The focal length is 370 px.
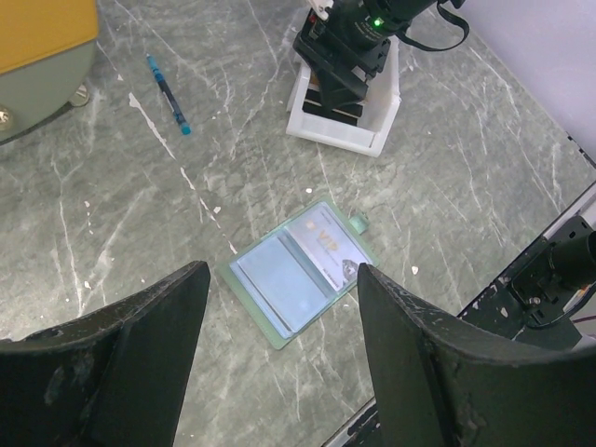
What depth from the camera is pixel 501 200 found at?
523 mm

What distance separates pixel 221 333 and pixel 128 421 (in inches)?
10.93

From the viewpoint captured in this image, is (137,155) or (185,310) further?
(137,155)

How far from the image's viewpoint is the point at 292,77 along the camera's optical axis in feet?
1.643

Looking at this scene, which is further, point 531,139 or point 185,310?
point 531,139

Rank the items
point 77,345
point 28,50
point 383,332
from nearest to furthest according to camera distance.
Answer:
point 77,345 → point 383,332 → point 28,50

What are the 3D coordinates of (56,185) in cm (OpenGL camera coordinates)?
(-24.2, 4.0, -36.2)

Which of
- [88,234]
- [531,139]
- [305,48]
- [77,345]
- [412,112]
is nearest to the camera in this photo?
[77,345]

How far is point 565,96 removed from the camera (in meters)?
0.649

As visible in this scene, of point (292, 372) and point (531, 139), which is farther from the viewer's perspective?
point (531, 139)

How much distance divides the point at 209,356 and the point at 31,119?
0.285 m

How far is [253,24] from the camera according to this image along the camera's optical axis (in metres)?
0.517

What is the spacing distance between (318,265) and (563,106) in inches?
23.34

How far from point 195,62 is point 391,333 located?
458mm

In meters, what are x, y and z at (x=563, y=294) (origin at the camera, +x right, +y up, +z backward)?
(0.354, -0.091, -0.478)

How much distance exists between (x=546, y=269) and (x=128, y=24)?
633 mm

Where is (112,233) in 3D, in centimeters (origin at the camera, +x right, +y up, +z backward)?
(-18.4, -0.7, -36.1)

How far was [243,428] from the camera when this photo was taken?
1.084 ft

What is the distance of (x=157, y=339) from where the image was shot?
3.97 inches

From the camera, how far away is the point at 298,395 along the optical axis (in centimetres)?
35.4

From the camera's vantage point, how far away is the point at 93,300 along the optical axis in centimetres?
33.5

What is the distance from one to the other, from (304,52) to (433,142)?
0.246m

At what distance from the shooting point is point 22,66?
0.300 m
